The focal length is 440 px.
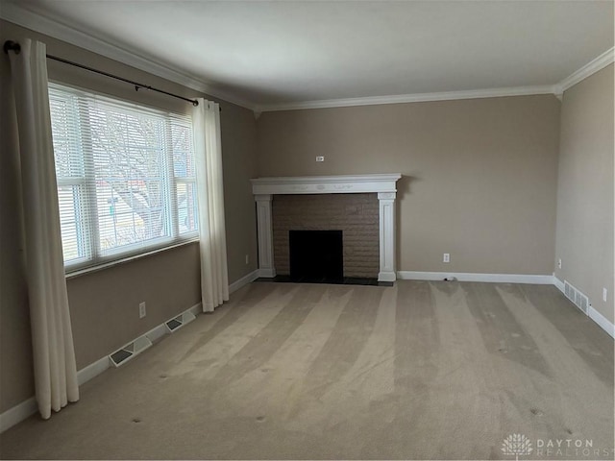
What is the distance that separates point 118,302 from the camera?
11.1 ft

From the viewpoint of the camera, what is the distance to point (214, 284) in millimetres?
4578

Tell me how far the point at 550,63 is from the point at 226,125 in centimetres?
338

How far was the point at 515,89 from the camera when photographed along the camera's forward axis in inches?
205

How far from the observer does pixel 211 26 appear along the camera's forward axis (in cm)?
284

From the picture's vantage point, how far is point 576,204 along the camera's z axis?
4.60 metres

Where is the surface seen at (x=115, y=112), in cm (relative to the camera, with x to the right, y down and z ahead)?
(-144, -88, 331)

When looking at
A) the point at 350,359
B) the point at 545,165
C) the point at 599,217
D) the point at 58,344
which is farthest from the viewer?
the point at 545,165

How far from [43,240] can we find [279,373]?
67.8 inches

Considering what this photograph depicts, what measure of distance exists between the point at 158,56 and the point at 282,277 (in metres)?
3.37

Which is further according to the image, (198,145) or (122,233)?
(198,145)

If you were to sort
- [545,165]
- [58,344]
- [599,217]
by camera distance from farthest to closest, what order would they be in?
[545,165] → [599,217] → [58,344]

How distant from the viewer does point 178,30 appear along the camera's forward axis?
9.52ft

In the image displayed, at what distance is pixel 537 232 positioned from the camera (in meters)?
5.41

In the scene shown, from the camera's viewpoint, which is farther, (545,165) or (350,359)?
(545,165)

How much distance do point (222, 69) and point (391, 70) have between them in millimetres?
1571

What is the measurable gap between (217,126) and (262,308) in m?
1.96

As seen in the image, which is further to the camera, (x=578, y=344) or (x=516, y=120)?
(x=516, y=120)

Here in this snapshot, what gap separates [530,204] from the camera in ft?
17.7

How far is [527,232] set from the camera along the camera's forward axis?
17.8ft

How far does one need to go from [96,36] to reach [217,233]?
2149 mm

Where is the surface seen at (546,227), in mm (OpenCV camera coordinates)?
(2911, -41, 5383)

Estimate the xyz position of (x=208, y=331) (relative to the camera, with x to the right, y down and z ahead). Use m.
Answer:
(-0.90, 0.91, 3.98)
